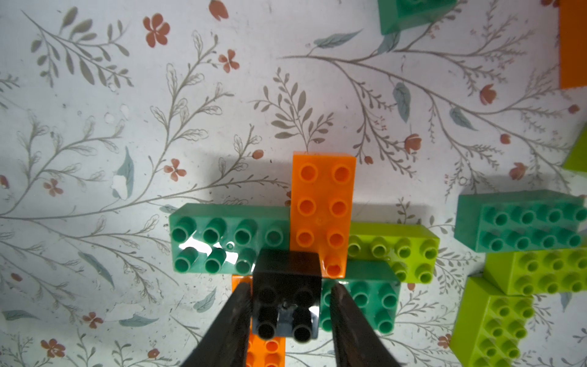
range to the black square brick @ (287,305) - 4 in
